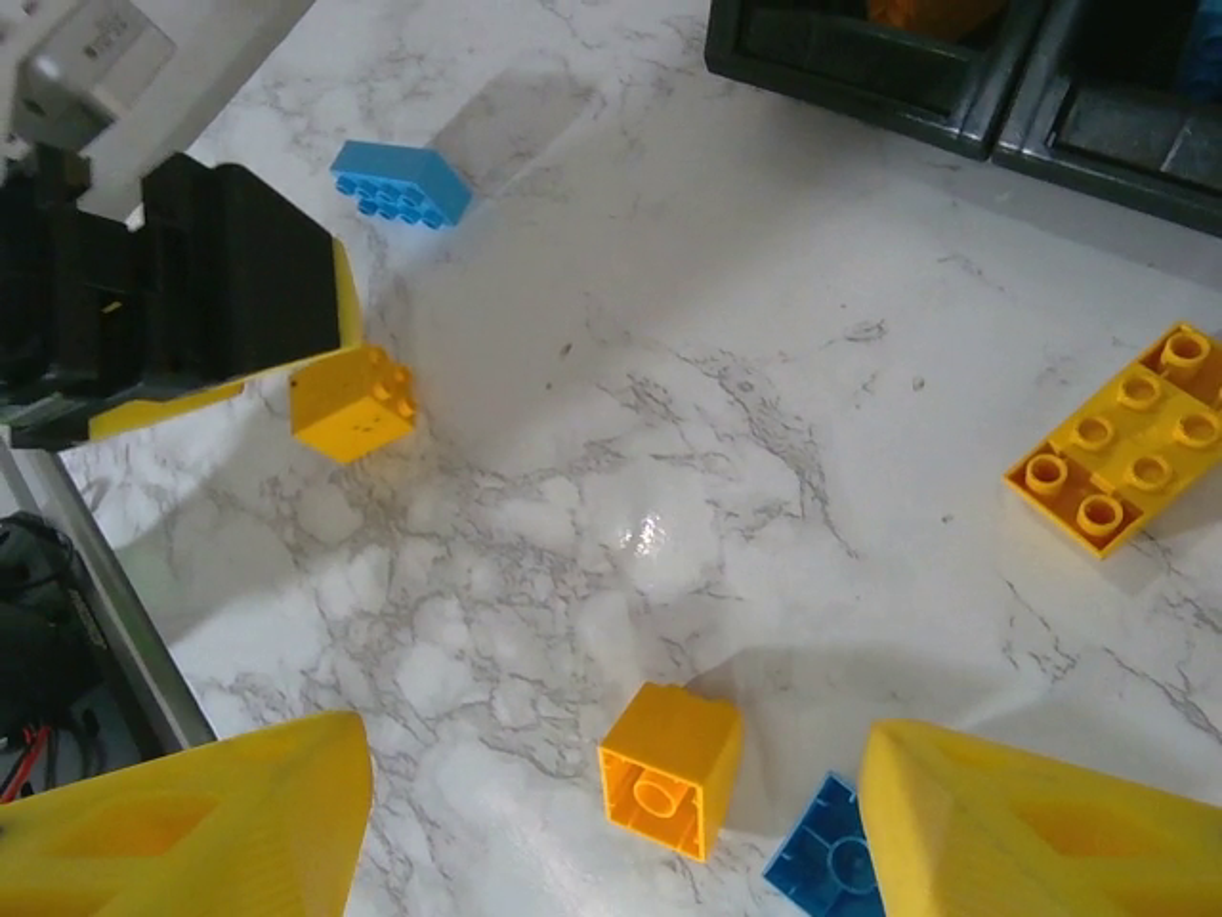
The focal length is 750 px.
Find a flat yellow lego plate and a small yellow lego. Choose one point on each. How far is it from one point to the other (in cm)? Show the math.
Flat yellow lego plate: at (1127, 436), depth ≈ 19.5 cm
Small yellow lego: at (669, 770), depth ≈ 19.7 cm
Offset in the image plane ≈ 14.9 cm
Depth offset = 19.7 - 19.5 = 0.2 cm
Distance = √(offset in the image plane² + depth offset²) = √(14.9² + 0.2²) = 14.9 cm
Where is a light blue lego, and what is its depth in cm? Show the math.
Location: (401, 184)
Edge pixels: (330, 169), (471, 197)
Size in the image = √((471 - 330)² + (197 - 169)²) = 144 px
Real size ≈ 6.9 cm
Distance = focal length × real size / size in the image = 750 × 6.9 / 144 = 35.9 cm
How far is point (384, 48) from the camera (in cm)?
44.7
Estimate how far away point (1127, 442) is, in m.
0.20
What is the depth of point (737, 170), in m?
0.30
